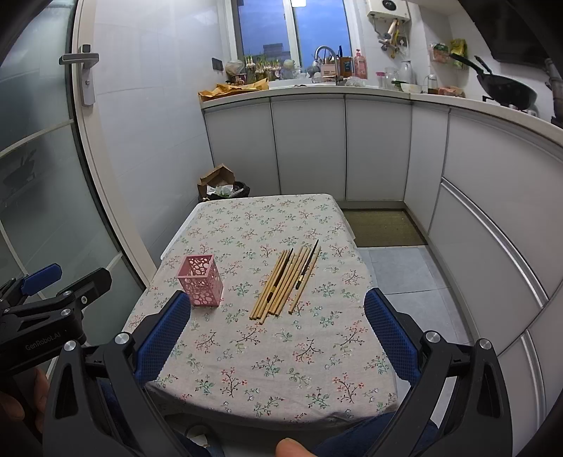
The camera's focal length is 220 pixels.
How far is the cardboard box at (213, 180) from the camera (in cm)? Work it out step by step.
Real span ≈ 20.9 cm
Edges: (197, 188), (232, 172)
Span in the image = √((232 − 197)² + (188 − 172)²) = 38 px
Depth = focal length × real span ÷ span in the image = 220 × 20.9 ÷ 38 = 121.0 cm
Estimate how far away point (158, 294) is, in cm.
50.4
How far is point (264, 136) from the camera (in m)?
1.142
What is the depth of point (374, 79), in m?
1.239
